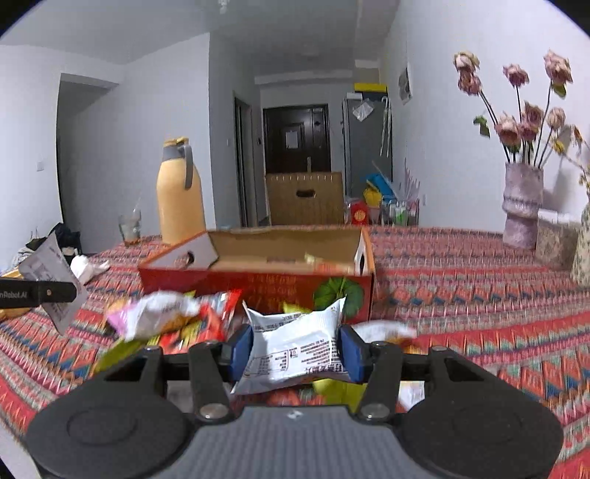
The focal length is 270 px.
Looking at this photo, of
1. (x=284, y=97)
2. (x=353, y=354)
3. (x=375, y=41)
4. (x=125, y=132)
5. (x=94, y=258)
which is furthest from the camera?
(x=284, y=97)

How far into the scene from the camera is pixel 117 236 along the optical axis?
3.135 m

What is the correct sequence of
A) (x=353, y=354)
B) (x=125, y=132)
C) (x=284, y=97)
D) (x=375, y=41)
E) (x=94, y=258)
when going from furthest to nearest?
(x=284, y=97)
(x=125, y=132)
(x=375, y=41)
(x=94, y=258)
(x=353, y=354)

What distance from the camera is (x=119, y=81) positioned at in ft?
7.873

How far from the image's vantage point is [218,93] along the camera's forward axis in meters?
2.669

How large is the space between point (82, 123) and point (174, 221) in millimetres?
3816

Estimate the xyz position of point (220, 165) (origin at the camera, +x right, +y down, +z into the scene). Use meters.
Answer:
(-0.880, -1.179, 2.975)

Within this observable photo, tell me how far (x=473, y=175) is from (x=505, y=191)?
1.917ft

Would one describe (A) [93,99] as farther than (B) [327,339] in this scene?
Yes

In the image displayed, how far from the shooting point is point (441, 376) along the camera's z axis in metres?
0.068

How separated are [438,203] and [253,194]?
10.377ft

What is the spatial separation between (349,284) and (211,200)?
2836 mm

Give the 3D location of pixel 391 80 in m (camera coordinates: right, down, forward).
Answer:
(1.042, -2.027, 2.369)

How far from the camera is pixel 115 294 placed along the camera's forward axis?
42.0 cm

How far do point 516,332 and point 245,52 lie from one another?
4.244m

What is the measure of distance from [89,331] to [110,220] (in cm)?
360.0

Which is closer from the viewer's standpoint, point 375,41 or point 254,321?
point 254,321

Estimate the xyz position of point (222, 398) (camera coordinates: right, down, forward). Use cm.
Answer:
(-1.9, 3.3, 6.2)

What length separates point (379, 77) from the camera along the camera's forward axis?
2.994 meters

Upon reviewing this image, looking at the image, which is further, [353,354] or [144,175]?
[144,175]

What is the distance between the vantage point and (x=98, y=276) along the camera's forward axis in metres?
0.517

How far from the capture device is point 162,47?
7.305 feet

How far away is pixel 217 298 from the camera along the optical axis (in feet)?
0.950
